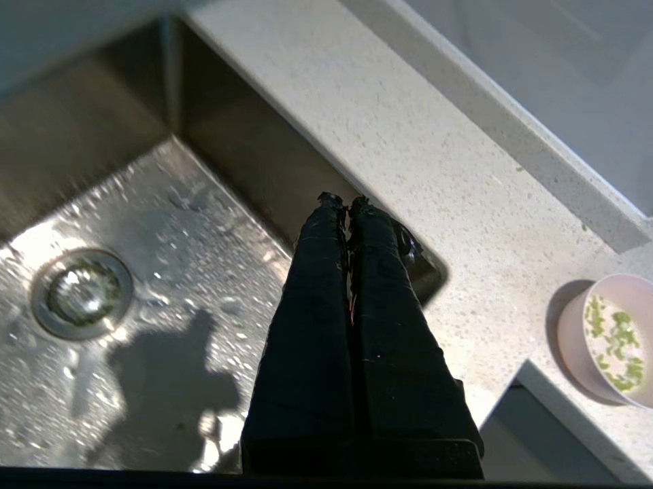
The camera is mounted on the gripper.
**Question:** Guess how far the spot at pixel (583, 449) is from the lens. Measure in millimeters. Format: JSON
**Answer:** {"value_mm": 447}

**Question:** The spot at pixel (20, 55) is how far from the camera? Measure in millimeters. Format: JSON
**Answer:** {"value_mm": 380}

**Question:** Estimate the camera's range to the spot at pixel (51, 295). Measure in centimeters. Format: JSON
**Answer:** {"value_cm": 51.0}

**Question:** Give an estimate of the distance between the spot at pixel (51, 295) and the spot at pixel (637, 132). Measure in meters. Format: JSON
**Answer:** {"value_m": 0.636}

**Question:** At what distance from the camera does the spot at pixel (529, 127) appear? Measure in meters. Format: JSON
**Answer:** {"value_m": 0.461}

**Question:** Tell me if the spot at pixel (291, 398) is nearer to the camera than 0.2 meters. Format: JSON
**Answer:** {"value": true}

